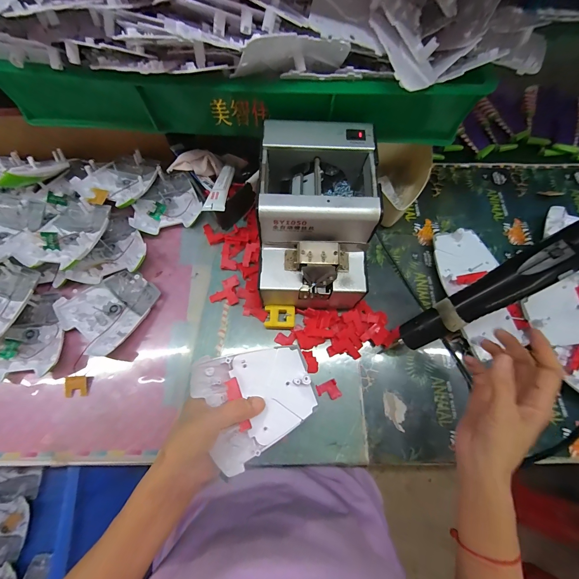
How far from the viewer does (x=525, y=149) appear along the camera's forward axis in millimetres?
488

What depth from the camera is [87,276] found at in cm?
38.3

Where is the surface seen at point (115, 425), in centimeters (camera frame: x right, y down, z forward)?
(-21.1, 16.5, 34.7)

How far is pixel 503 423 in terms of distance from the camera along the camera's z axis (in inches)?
9.99

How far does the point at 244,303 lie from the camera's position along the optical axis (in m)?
0.394

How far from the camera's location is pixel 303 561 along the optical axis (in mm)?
274

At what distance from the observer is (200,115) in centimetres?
36.3

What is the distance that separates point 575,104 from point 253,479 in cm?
81.8

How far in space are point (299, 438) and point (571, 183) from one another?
0.580 meters

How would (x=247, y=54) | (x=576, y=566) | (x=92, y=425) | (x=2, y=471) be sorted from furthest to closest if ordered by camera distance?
(x=576, y=566) > (x=2, y=471) > (x=92, y=425) > (x=247, y=54)

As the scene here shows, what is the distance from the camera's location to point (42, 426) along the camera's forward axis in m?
0.342

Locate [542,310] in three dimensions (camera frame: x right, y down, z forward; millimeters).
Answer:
(319, 27, 361)

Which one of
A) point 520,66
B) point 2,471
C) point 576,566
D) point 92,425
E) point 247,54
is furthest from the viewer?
point 576,566

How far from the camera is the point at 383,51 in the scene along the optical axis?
10.48 inches

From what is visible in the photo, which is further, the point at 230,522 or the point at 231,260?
the point at 231,260

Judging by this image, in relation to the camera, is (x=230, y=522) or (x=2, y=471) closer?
(x=230, y=522)

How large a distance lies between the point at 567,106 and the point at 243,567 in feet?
2.668

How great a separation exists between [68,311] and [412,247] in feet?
1.585

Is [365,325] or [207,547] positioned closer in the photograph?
[207,547]

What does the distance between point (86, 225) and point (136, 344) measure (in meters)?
0.176

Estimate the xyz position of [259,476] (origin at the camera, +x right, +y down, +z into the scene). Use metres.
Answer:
(-0.044, 0.271, 0.415)

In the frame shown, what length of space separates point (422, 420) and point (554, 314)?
21.4 centimetres

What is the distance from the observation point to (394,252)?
0.425 m
